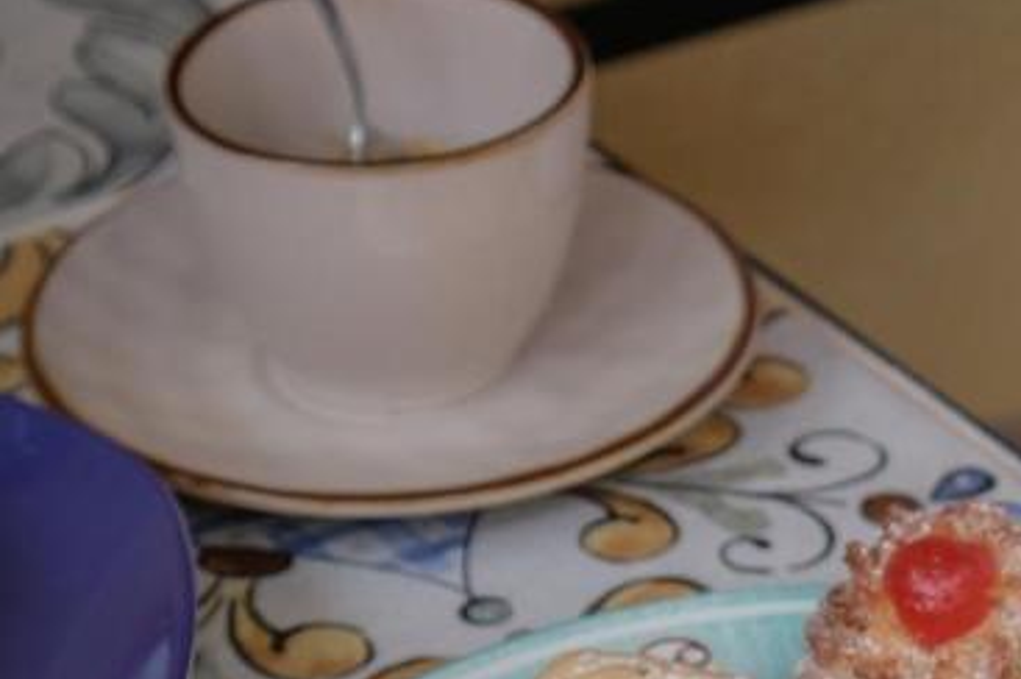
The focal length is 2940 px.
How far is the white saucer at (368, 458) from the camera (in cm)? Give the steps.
Opposite edges: (27, 357), (754, 334)
Real size ≈ 21.8 cm
Size in pixels = √((754 - 27)² + (357 - 334)²) = 727 px
Depth = focal length × real size / size in pixels = 2940 × 21.8 / 727 = 88.2 cm
